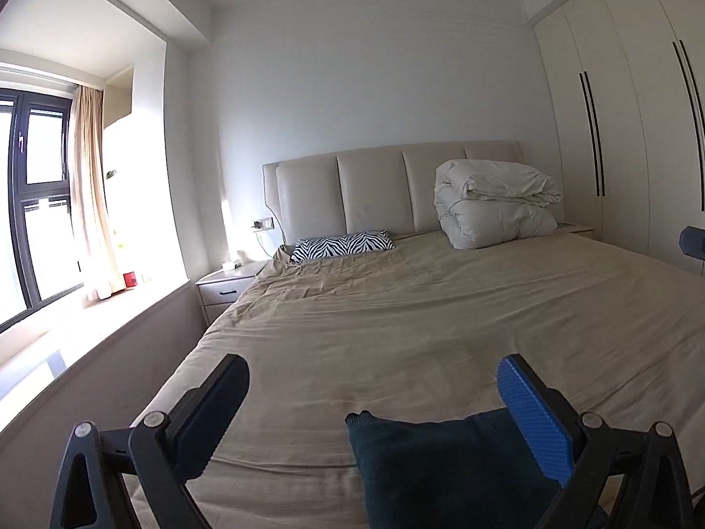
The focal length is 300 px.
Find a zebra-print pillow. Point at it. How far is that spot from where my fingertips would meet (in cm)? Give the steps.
Where the fingertips would meet: at (370, 343), depth ≈ 13.1 cm
Zebra-print pillow: at (365, 240), depth ≈ 178.5 cm
Forward = object depth - fingertip depth = 178.5 - 13.1 = 165.4 cm
Right of the fingertips ≈ -3.6 cm
Down from the fingertips ≈ -17.9 cm
Straight-line distance = √(forward² + right² + down²) = √(165.4² + (-3.6)² + (-17.9)²) = 166.4 cm
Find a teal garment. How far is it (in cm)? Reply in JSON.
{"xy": [457, 491], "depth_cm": 27.6}
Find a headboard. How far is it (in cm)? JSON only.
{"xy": [378, 187], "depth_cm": 204.0}
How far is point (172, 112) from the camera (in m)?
1.807
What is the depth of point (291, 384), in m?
0.558
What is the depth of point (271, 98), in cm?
205.9
